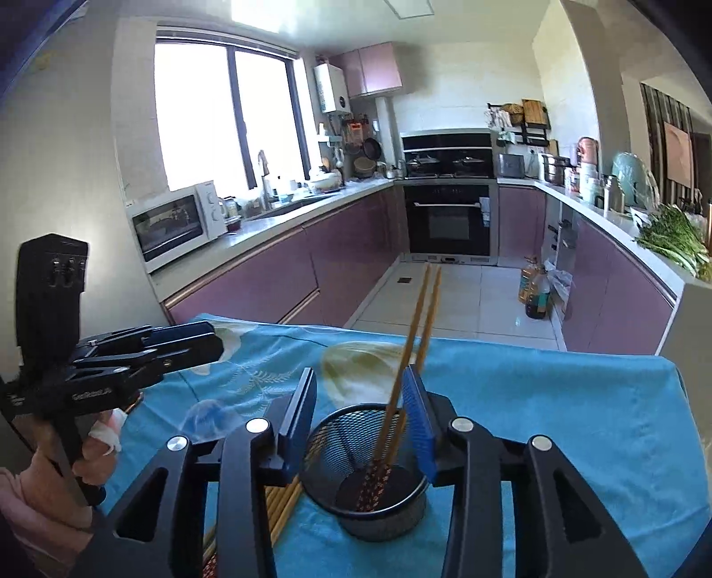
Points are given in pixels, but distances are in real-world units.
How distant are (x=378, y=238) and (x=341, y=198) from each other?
662 millimetres

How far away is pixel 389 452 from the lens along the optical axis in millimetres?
169

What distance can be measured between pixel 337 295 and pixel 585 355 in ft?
4.36

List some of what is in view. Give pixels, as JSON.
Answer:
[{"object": "mesh cup", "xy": [386, 524]}]

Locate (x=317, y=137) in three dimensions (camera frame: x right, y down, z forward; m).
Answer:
(-0.355, -1.484, 2.034)

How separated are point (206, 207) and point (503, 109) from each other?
8.581 feet

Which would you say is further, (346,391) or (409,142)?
(409,142)

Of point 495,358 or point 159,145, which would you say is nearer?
point 495,358

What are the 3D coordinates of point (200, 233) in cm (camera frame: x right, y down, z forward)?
(-59.8, -28.1, 88.3)

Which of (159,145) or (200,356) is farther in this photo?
(159,145)

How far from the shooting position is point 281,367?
0.38 meters

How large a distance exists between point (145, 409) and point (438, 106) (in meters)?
3.01

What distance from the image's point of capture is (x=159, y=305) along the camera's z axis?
20.73 inches

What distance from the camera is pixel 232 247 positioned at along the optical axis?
824mm

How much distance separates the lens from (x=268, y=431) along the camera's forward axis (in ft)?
0.24

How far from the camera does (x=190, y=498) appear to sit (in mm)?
49

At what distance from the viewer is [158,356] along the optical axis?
12.2 centimetres

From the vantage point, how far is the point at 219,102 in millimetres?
1235
